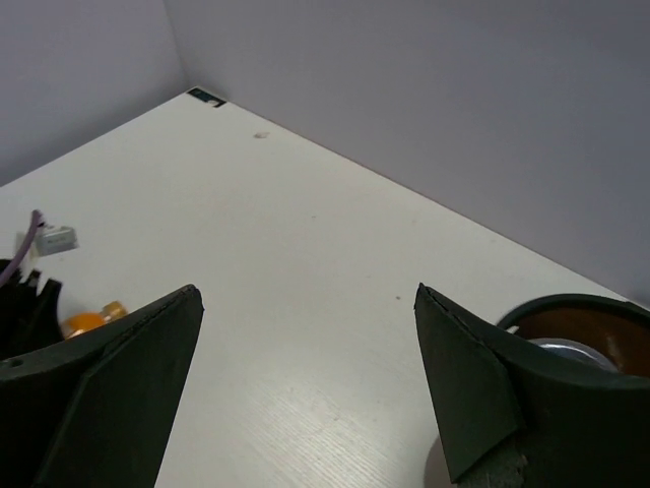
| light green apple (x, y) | Not in frame. |
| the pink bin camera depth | Not in frame. |
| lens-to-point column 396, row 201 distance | 28.4 inches. |
